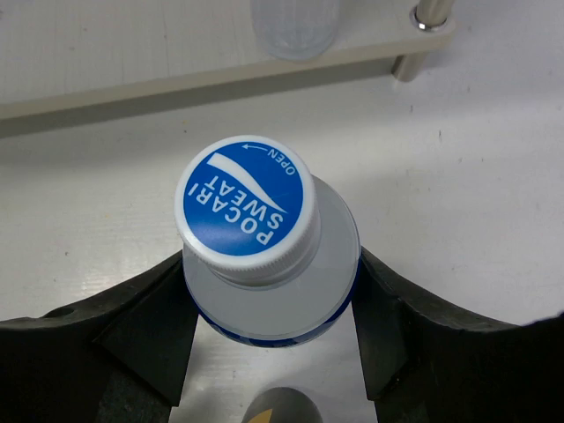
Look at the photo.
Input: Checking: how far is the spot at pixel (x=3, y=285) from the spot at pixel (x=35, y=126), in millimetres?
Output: Around 148 mm
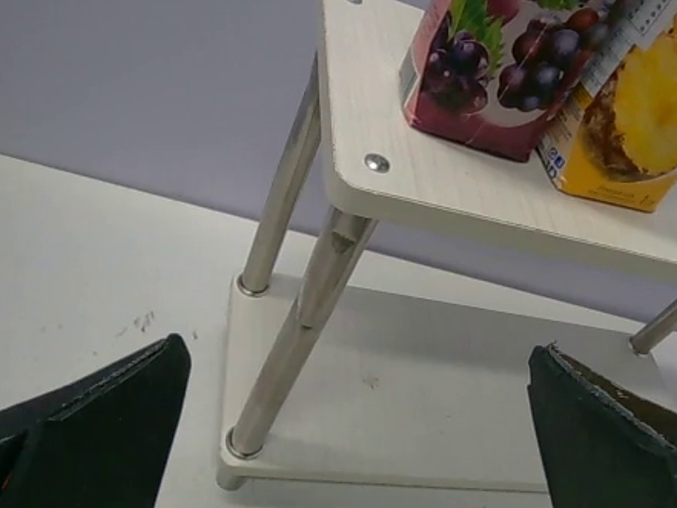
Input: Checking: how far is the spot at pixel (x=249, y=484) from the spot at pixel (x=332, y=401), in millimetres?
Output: Around 99 mm
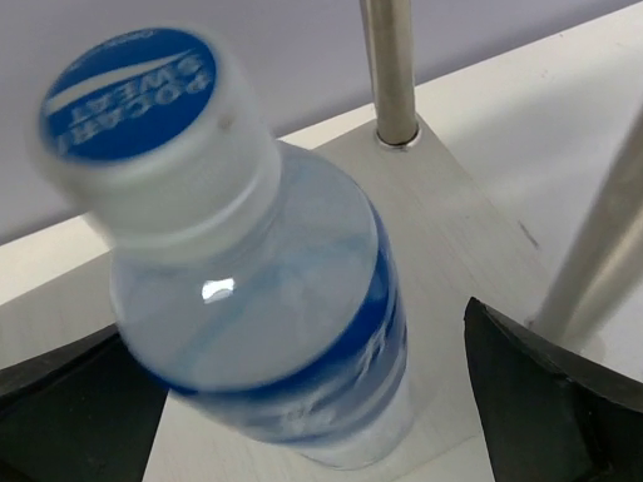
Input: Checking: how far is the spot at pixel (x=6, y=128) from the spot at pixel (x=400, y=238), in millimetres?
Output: Around 276 mm
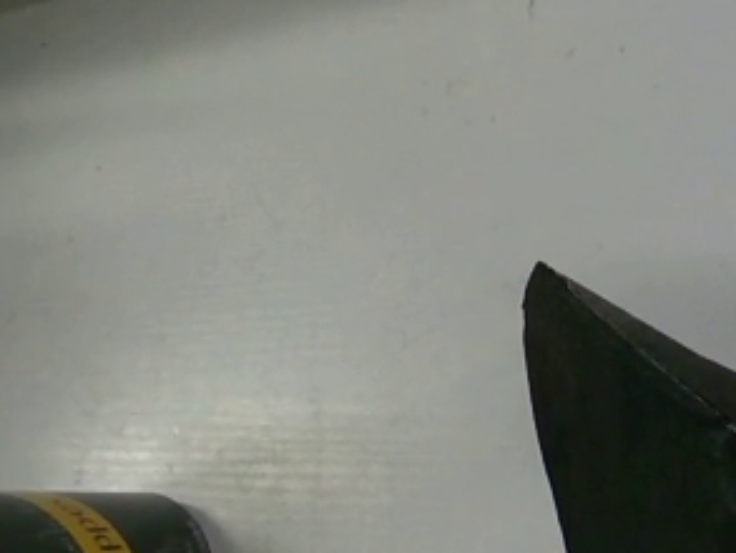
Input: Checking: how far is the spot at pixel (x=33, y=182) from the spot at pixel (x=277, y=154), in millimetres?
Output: Around 119 mm
